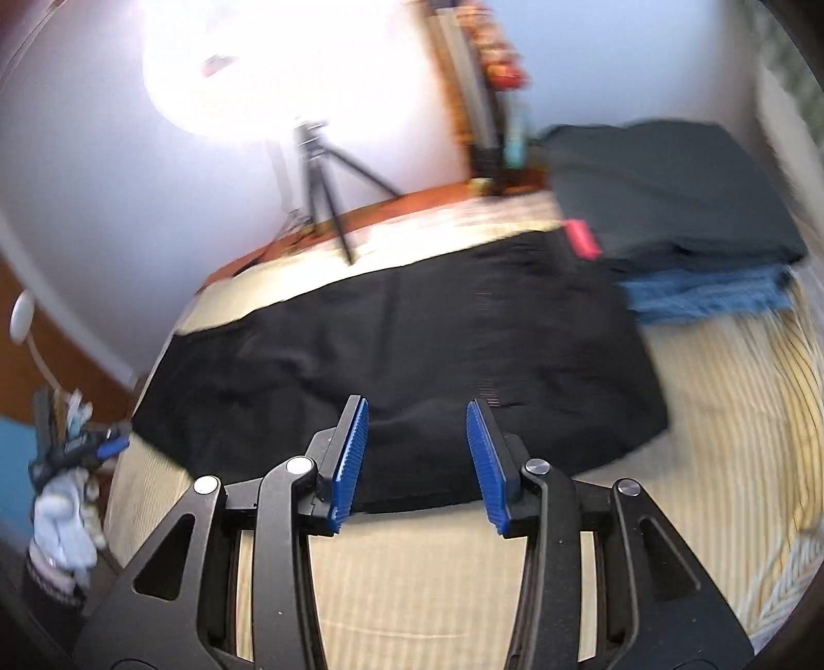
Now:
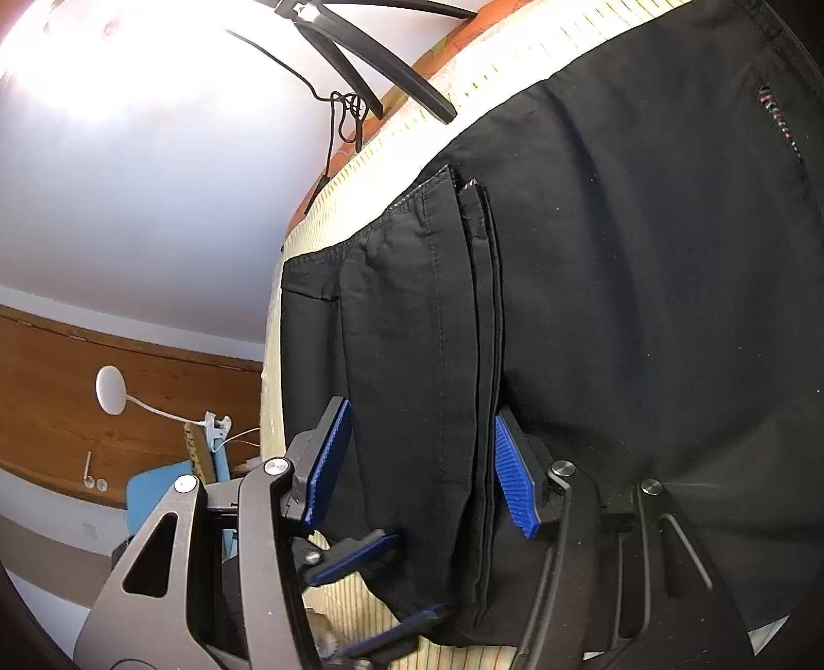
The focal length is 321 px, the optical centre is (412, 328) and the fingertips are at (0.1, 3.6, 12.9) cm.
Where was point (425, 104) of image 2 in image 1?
[342, 246]
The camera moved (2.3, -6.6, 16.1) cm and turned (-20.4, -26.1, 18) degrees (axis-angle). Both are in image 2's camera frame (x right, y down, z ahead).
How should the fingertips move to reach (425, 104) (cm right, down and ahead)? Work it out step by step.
In image 1: (342, 246)
Lens distortion: too large to triangulate
Depth ≈ 18.8 cm
Right of the camera ≈ 0.9 cm
Down from the camera ≈ -16.0 cm
Offset = (right, down, depth) - fingertips = (0.9, -16.0, 18.8) - (0.1, 3.6, 12.9) = (0.8, -19.6, 5.9) cm
If I closed now, would that point be between the fingertips? no
